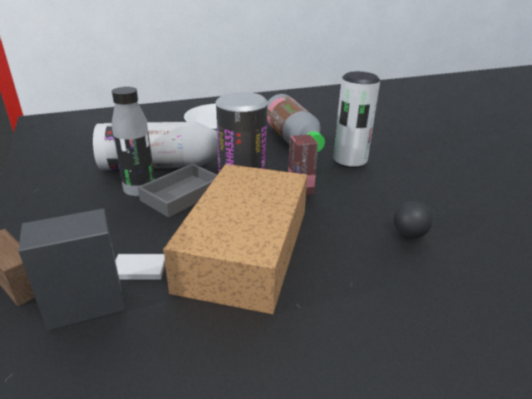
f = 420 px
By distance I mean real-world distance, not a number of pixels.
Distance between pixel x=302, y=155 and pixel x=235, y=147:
85 mm
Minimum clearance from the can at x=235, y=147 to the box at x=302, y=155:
30 mm
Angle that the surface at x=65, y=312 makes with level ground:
90°
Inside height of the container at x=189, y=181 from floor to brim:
17 mm
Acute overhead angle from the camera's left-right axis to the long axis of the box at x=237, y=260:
76°
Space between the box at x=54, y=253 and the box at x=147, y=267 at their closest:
5 mm
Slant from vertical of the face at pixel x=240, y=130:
0°
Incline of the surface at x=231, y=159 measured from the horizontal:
90°
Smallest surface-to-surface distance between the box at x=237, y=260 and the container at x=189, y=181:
28 mm
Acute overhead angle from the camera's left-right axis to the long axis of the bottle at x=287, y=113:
71°
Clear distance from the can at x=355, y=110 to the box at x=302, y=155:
79 mm
